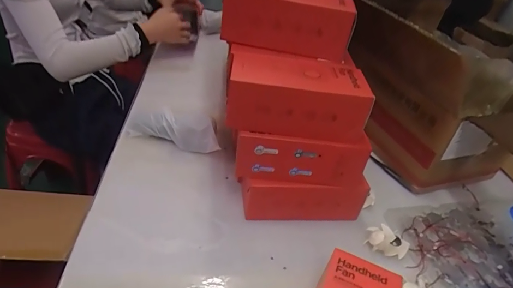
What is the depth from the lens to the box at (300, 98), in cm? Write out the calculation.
Opposite edges: (227, 85), (374, 99)
Physical size parallel to the image plane ≈ 20.8 cm
Size in the image = √((374 - 227)² + (99 - 85)²) = 148 px
Focal length ≈ 350 px
Depth = focal length · physical size / size in the image = 350 · 20.8 / 148 = 49.2 cm
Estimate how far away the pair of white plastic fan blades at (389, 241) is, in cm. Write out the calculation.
Opposite edges: (366, 228), (405, 255)
Physical size parallel to the image plane ≈ 6.9 cm
Size in the image = √((405 - 366)² + (255 - 228)²) = 47 px
Depth = focal length · physical size / size in the image = 350 · 6.9 / 47 = 51.4 cm
